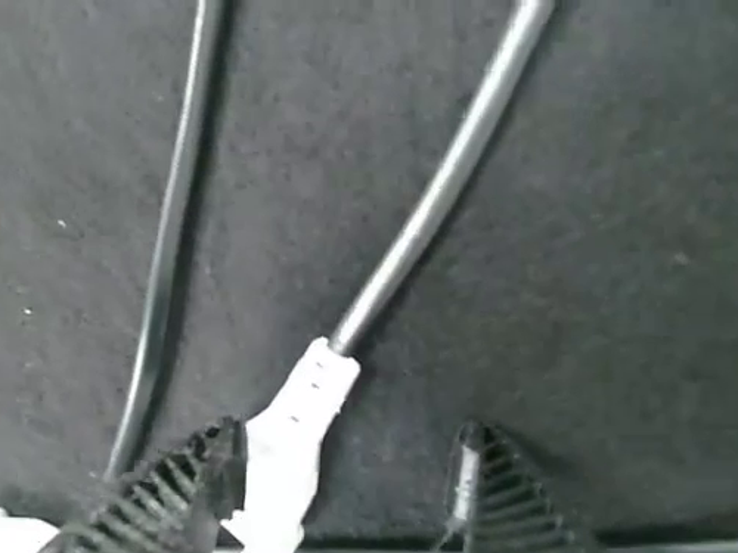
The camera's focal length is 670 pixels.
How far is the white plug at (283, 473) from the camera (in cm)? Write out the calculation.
Actual size ≈ 1.4 cm
Opposite edges: (248, 461), (316, 484)
Size in pixels = √((316 − 248)² + (484 − 461)²) = 72 px
Depth = focal length × actual size / size in pixels = 670 × 1.4 / 72 = 13.0 cm
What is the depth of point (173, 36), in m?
0.11
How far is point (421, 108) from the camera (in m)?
0.11
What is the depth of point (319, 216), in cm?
11.6
